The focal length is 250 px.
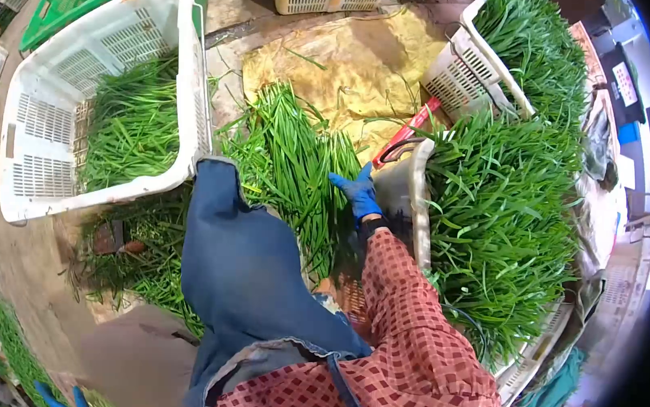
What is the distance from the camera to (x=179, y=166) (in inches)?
12.13

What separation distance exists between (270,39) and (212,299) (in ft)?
2.528

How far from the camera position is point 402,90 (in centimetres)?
74.3

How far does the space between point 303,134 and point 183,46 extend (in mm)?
393

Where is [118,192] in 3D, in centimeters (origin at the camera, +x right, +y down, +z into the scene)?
(-31.4, -0.6, 28.3)

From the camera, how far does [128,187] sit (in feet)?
0.941

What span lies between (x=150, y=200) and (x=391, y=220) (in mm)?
604

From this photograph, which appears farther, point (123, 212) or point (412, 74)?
point (412, 74)

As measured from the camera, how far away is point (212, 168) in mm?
346

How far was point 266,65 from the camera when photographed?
24.33 inches

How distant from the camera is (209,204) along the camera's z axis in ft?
0.981

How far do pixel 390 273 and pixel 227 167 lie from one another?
0.309 m

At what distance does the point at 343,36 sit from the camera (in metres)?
0.712

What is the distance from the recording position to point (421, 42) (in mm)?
781

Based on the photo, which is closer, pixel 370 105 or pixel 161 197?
pixel 161 197

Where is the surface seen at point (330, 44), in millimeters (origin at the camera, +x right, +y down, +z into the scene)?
(31, -517, 697)

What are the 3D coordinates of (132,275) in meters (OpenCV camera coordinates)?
(-0.551, 0.234, 0.547)

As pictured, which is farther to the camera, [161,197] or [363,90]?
[363,90]

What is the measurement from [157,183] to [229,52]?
22.43 inches

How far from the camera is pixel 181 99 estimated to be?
301mm

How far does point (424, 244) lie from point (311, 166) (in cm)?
36.5
